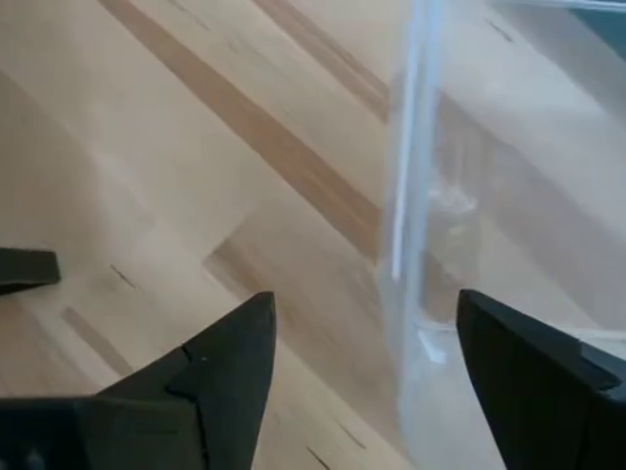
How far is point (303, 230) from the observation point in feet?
0.53

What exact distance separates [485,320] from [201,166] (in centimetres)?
11.7

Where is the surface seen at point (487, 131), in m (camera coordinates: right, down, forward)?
(0.072, -0.043, 0.171)

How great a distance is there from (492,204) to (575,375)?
11.5 cm

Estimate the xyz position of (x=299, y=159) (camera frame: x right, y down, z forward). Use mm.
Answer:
(-5, -29, 165)

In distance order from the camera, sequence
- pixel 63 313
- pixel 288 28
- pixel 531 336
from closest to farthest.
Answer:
pixel 531 336 → pixel 63 313 → pixel 288 28

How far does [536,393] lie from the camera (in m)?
0.07

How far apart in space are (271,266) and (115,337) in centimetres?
6.0

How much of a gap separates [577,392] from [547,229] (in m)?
0.12

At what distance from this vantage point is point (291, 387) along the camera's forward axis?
6.01 inches

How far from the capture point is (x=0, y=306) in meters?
0.15

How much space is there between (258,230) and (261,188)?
0.053 ft

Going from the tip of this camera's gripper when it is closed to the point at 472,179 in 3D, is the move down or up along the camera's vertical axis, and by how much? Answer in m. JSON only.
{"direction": "up", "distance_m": 0.041}

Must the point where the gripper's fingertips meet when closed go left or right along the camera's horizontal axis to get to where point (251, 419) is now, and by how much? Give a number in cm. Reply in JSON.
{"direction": "left", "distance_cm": 2.8}

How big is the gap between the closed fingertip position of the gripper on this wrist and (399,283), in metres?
0.05

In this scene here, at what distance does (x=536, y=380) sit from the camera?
70mm

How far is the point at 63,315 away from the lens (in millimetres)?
152

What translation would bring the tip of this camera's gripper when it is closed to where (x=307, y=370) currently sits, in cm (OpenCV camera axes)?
(-1.8, 3.0, 4.5)

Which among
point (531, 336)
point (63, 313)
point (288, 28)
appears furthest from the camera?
point (288, 28)

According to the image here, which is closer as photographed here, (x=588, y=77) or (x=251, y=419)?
(x=251, y=419)

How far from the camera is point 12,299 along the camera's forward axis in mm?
152

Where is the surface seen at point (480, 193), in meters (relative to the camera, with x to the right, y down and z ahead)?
(0.067, -0.016, 0.167)

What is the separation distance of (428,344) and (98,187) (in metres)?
0.14

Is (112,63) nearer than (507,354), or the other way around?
(507,354)

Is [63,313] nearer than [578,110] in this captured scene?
Yes

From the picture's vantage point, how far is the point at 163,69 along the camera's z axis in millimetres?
167

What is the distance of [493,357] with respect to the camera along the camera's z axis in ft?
0.28
